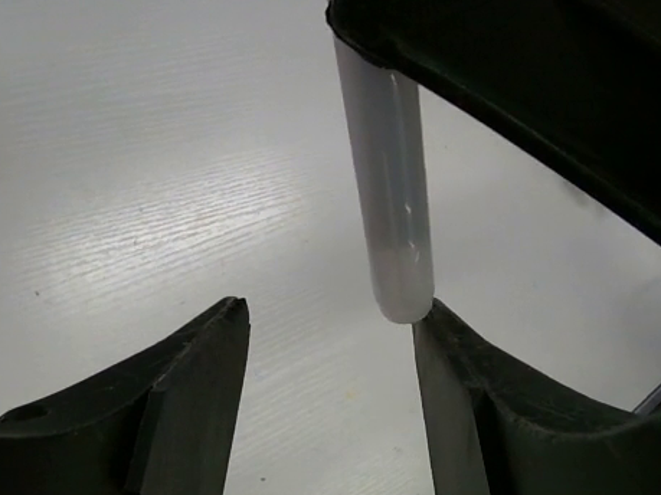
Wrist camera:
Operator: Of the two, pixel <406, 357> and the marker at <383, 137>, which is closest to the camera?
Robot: The marker at <383, 137>.
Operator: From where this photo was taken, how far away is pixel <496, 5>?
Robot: 8.6cm.
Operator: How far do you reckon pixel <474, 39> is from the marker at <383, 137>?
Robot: 2.5cm.
